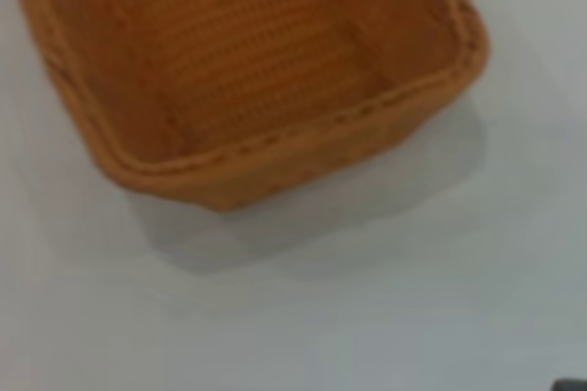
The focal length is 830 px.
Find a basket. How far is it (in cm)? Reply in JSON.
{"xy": [239, 48], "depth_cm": 49.8}
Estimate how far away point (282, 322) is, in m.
0.420
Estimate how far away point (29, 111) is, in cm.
47.6
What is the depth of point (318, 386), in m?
0.405
